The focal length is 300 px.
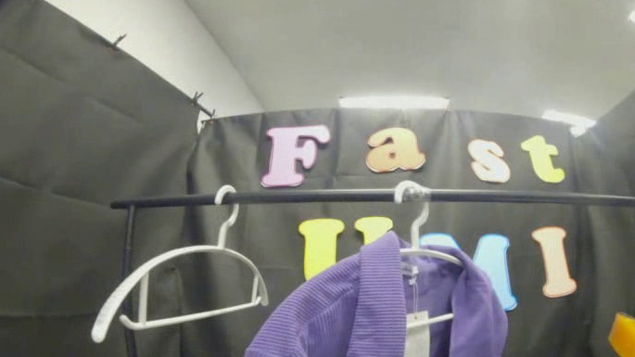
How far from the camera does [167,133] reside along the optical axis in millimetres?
1226

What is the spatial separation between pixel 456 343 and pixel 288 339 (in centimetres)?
23.9

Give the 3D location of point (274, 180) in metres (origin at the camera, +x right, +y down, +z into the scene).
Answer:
(-0.178, 0.006, 1.231)

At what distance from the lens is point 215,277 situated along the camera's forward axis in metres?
1.022

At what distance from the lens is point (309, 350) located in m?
0.220

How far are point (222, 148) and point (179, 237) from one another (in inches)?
19.75

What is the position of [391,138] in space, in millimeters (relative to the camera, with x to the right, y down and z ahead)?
(317, -204, 1254)

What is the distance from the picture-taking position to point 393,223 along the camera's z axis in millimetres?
1028

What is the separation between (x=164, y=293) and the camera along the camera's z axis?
0.952 m

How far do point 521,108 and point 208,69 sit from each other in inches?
113.00

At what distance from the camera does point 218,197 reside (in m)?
0.391

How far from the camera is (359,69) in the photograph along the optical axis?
2.582 meters

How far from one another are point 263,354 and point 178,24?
236.7cm

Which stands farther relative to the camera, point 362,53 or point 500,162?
point 362,53

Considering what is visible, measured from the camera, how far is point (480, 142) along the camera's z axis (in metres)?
1.169

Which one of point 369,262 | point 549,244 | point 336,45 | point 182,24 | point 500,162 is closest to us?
point 369,262

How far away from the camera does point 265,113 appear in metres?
1.429

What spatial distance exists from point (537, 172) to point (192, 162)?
1542mm

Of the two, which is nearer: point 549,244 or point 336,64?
point 549,244

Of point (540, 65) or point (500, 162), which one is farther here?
point (540, 65)

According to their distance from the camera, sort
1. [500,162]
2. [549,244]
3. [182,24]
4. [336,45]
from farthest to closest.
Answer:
[336,45], [182,24], [500,162], [549,244]

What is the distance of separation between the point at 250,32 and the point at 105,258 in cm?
226.6

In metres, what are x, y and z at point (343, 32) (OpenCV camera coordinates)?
(0.191, -1.383, 2.181)
